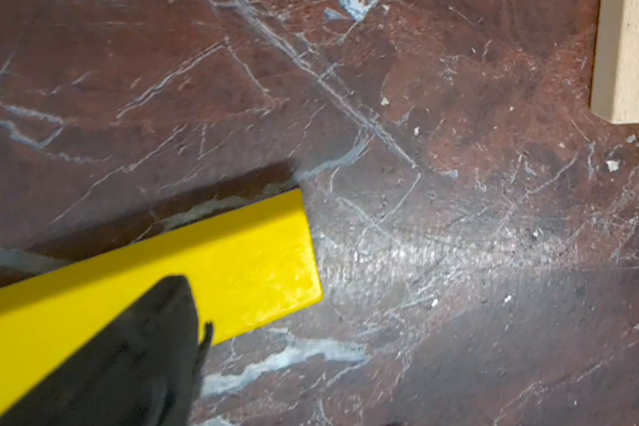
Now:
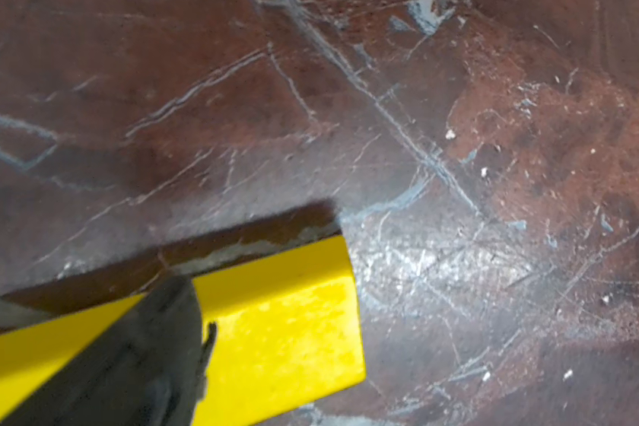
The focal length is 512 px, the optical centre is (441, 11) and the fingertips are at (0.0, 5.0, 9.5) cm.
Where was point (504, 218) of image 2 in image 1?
[438, 169]
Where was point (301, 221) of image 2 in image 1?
[264, 179]
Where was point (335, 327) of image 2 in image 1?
[294, 257]
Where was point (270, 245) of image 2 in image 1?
[240, 199]
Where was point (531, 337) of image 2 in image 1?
[471, 268]
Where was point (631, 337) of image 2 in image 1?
[561, 265]
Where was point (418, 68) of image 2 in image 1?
[352, 49]
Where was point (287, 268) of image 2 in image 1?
[253, 215]
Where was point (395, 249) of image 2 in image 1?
[345, 198]
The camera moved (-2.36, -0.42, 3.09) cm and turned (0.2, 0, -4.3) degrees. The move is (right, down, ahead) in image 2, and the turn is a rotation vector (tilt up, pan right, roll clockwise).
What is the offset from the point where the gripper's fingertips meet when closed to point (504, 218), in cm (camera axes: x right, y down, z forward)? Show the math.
Same point in image 1: (438, 169)
Lens distortion: small
Corrected for the turn = (438, 169) rotated by (-0.2, 0, 4.3) degrees = (426, 170)
Parallax in x = 426 − 504 = -78 px
Pixels from centre = 426 − 441 = -15 px
Depth = (focal length × move right − pixels from centre × move ahead) / parallax = (512 × (-2.36) − (-15) × 3.09) / (-78) = (-1208.32 − (-46.35)) / (-78) = -1161.97 / (-78) = 14.9 cm
Right of the camera ≈ 1.9 cm
Down from the camera ≈ 5.6 cm
From the fingertips = (right, down, depth) − fingertips = (1.9, 5.6, 14.9) − (0.0, 5.0, 9.5) = (1.9, 0.6, 5.4) cm
Between the fingers? no
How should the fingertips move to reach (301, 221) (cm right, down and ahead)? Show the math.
Same point in image 1: (264, 179)
Lens distortion: small
Corrected for the turn = (264, 179) rotated by (-0.2, 0, 4.3) degrees = (252, 167)
Parallax in y = 167 − 221 = -54 px
Pixels from centre = 167 − 11 = 156 px
Depth = (focal length × move down − pixels from centre × move ahead) / parallax = (512 × (-0.42) − 156 × 3.09) / (-54) = (-215.04 − 482.04) / (-54) = -697.08 / (-54) = 12.9 cm
Right of the camera ≈ -3.5 cm
Down from the camera ≈ 5.0 cm
From the fingertips = (right, down, depth) − fingertips = (-3.5, 5.0, 12.9) − (0.0, 5.0, 9.5) = (-3.5, 0.0, 3.4) cm
Between the fingers? no
